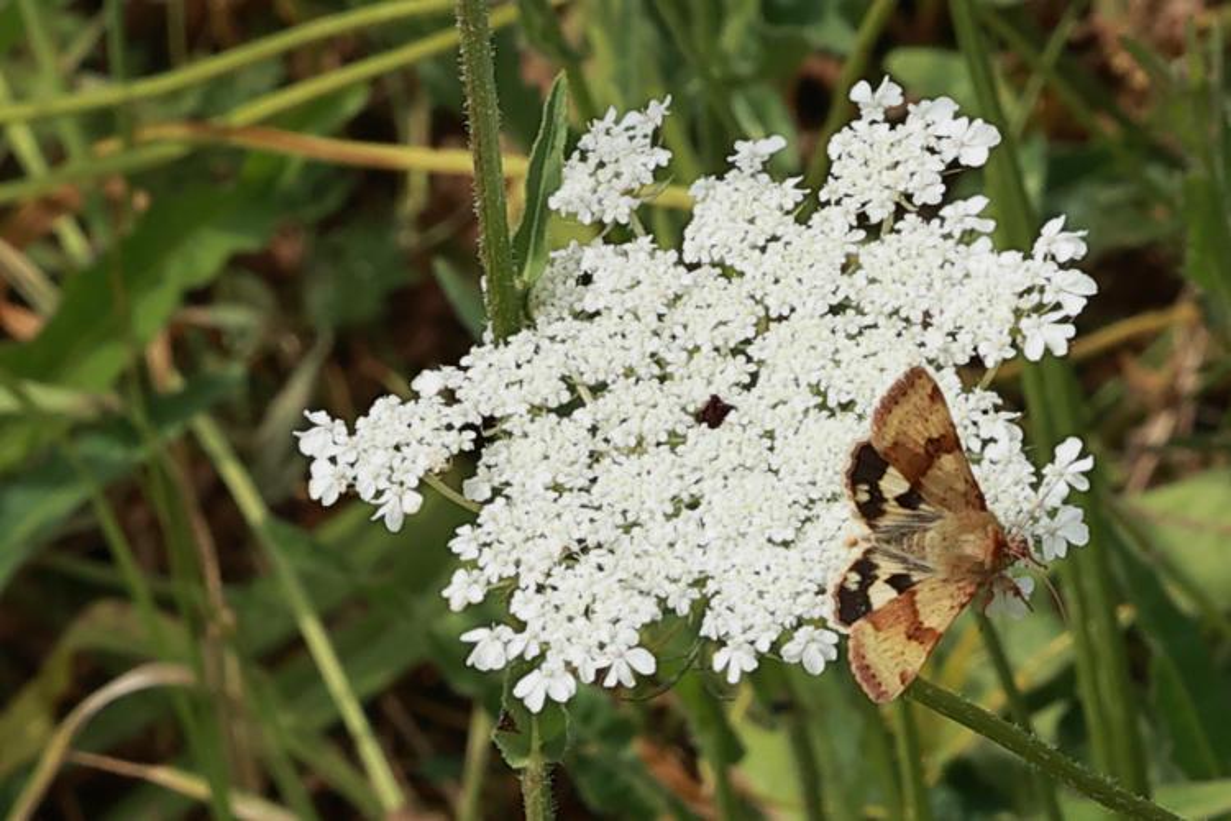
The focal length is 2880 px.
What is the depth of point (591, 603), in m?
0.239
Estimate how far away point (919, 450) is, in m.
0.231
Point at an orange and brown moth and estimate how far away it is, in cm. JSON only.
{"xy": [913, 539], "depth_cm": 23.0}
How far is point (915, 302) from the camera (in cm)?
25.1
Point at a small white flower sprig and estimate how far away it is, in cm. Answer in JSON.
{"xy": [721, 401], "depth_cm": 25.3}
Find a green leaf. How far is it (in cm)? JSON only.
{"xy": [542, 186], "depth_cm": 25.4}
